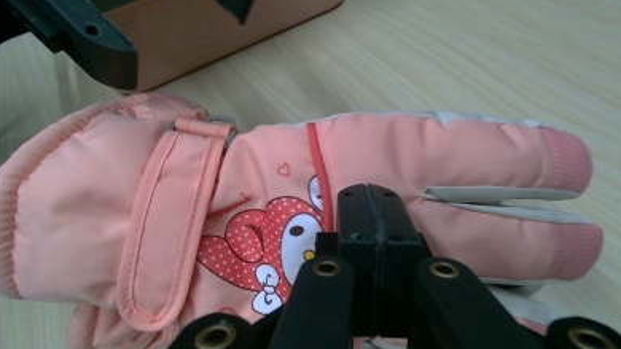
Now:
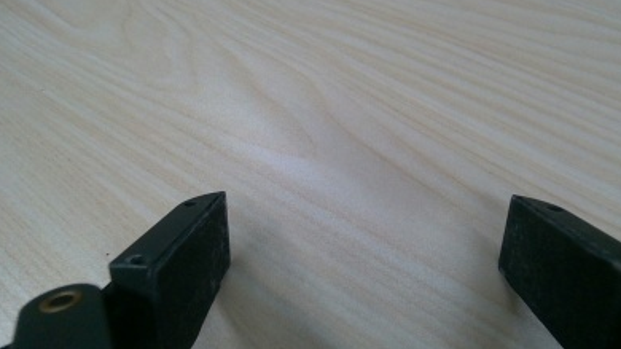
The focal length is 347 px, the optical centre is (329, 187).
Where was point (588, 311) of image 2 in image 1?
on the gripper
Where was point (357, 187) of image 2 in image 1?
out of view
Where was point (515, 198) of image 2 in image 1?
on the gripper
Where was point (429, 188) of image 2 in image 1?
out of view
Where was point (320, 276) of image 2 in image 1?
out of view
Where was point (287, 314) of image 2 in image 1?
out of view
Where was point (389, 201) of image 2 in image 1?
out of view
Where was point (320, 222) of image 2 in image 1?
out of view
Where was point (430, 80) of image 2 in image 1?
out of view
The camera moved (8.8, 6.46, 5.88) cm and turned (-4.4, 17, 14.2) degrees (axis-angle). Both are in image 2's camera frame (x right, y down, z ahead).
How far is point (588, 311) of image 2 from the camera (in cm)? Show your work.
Match in image 1: it moves with the camera, so can't triangulate
Depth by eye ≈ 6.5 cm
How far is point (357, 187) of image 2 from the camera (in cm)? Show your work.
Match in image 1: out of view, so can't triangulate
Depth by eye ≈ 11.3 cm
